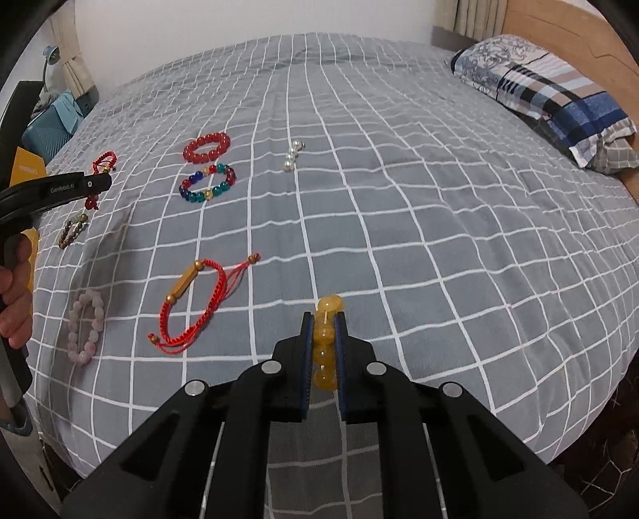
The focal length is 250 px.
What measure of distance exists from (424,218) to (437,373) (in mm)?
135

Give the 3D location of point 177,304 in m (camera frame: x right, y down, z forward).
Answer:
(-0.114, 0.034, 0.162)

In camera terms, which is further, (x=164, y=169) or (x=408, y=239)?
(x=164, y=169)

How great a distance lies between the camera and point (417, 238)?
0.650 ft

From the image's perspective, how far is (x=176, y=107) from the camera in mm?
468

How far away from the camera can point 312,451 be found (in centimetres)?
10.8

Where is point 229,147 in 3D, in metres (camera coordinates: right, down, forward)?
(-0.129, -0.149, 0.283)

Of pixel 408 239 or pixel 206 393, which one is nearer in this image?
pixel 206 393

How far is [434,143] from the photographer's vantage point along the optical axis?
0.276 metres

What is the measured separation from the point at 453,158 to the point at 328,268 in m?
0.217

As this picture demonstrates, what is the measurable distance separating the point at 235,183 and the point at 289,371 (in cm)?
21.4

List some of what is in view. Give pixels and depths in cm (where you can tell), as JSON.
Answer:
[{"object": "pillow", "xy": [552, 92]}, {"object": "yellow amber-like bead bracelet", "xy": [324, 342]}, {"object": "bed", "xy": [359, 100], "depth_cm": 39.1}]

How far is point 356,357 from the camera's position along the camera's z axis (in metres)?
0.087

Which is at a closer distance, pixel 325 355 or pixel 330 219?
pixel 325 355

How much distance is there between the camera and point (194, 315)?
15.7 cm

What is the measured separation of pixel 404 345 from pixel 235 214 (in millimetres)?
177

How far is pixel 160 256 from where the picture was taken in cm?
18.7

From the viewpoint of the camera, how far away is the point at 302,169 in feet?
0.809
